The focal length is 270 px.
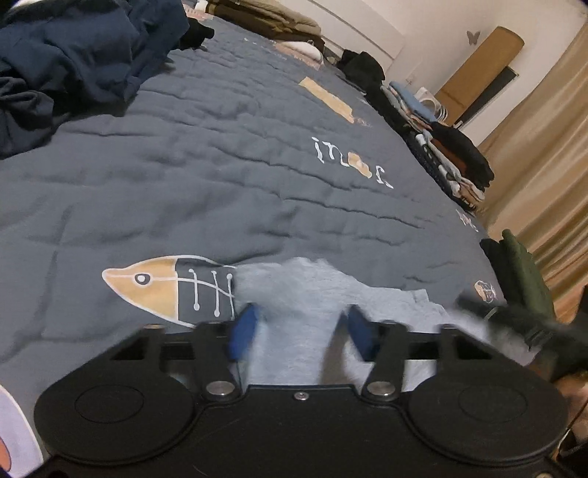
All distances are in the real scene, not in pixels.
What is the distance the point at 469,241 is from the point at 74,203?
0.759 m

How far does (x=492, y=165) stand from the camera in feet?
4.653

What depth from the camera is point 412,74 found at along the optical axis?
1632 millimetres

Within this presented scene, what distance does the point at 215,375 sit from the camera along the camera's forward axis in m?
0.064

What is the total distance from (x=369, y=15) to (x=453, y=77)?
0.851 metres

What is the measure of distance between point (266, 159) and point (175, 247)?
168 millimetres

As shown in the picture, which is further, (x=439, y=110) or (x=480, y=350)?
(x=439, y=110)

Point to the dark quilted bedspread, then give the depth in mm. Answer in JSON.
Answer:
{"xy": [220, 165], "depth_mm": 240}

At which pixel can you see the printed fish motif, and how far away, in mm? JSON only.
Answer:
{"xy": [169, 287], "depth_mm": 143}

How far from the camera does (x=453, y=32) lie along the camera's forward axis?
1.359m

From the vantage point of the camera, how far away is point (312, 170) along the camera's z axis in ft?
1.124

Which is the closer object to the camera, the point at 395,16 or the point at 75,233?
the point at 75,233

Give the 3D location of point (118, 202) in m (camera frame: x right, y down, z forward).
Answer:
(-0.122, -0.026, 0.152)

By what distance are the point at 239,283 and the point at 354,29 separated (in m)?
1.748

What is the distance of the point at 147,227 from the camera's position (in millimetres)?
157

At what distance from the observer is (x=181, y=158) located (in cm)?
21.4

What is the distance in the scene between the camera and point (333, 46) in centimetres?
133.5

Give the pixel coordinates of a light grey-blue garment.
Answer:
(294, 294)

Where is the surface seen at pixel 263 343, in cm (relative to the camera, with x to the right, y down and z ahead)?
(-2.1, 5.5, 14.2)
